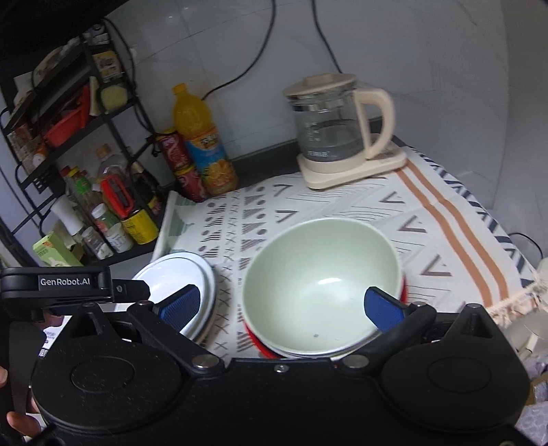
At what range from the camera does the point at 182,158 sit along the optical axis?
57.2 centimetres

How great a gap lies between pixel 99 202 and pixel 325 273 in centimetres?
57.3

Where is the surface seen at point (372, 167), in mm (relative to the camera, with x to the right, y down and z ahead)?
(182, -118, 480)

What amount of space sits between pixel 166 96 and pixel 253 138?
25.2 centimetres

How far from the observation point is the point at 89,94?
341mm

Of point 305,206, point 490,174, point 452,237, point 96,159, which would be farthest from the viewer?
point 490,174

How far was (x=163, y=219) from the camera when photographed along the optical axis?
51.5 cm

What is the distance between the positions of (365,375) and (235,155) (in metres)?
0.658

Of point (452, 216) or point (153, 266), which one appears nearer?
point (452, 216)

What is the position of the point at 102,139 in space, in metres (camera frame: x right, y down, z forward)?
(-0.489, -0.238, 0.542)

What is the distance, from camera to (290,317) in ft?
0.920

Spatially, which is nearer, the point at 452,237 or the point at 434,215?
the point at 452,237

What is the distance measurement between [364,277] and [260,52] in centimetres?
51.3

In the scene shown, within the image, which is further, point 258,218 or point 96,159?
point 96,159

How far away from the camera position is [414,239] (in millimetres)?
350

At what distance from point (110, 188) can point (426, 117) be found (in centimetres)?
84.5

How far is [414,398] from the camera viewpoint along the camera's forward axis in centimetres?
4.0

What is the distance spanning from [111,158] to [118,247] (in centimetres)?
22.6

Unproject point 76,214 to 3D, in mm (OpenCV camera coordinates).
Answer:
(-544, -31, 514)

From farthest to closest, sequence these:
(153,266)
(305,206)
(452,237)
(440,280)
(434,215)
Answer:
(305,206), (153,266), (434,215), (452,237), (440,280)

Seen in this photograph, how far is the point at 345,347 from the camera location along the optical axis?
0.171 m

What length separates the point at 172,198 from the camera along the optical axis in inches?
21.78

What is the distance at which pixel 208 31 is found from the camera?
436 mm
